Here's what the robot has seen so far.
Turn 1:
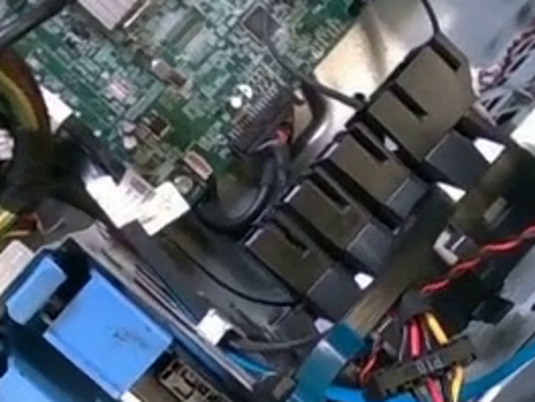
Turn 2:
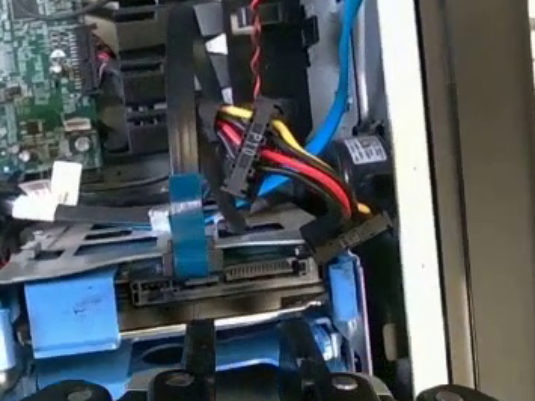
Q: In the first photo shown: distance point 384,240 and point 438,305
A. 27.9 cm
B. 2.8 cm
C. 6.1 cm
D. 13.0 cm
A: B.
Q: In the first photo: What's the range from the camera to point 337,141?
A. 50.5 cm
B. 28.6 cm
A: B.
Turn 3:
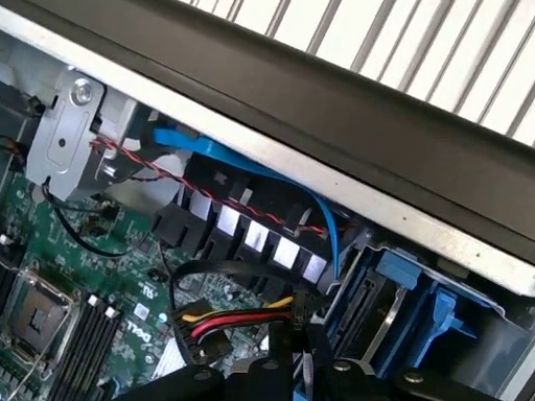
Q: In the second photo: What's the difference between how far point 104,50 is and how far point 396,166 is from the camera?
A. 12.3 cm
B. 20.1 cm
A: A.
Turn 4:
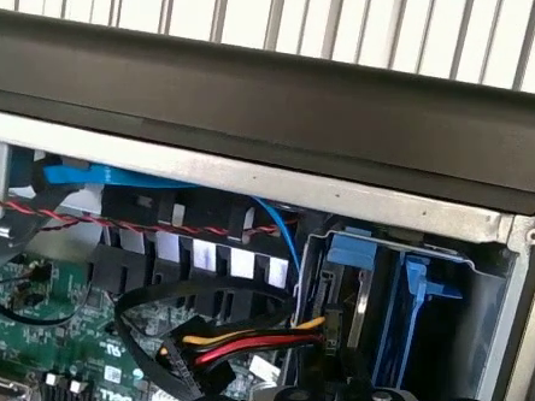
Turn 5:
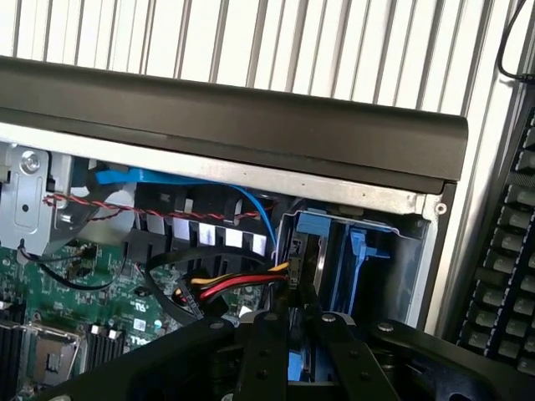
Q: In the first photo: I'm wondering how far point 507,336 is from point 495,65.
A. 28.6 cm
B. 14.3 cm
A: B.
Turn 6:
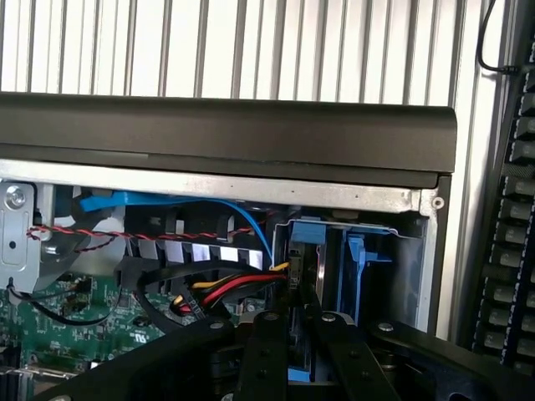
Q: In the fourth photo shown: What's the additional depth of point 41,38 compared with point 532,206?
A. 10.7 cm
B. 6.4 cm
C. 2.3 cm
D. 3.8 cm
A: D.
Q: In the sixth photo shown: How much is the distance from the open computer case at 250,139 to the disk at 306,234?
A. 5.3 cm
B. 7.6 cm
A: A.
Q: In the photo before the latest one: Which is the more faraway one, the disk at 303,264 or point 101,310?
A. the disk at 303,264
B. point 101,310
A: B.
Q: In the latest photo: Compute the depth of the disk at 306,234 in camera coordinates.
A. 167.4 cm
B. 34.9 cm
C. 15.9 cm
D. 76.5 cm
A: C.
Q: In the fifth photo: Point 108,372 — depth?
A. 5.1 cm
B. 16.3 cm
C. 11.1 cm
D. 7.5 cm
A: D.
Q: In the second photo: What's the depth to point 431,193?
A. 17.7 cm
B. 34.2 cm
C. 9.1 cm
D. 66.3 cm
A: A.
